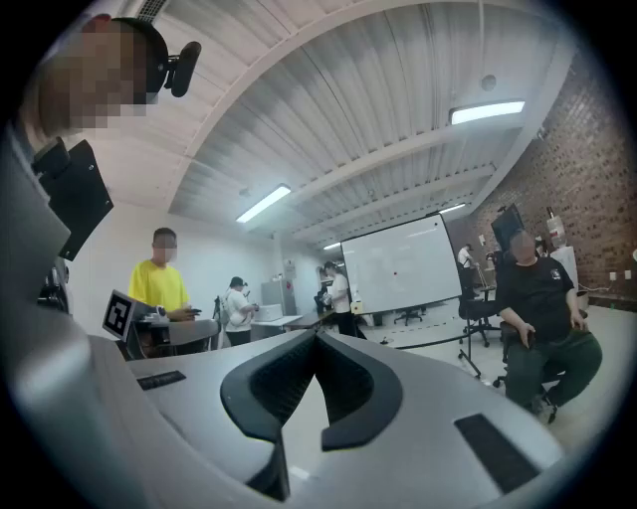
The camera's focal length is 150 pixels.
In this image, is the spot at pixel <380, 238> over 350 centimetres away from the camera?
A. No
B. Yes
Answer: A. No
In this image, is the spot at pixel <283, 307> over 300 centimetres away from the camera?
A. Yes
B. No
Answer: A. Yes
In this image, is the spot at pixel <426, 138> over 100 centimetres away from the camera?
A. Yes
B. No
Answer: A. Yes
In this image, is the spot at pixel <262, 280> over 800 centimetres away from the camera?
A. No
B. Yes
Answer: A. No
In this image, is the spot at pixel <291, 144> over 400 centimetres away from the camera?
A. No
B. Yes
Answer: A. No
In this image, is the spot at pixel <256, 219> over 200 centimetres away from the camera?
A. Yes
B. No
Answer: A. Yes
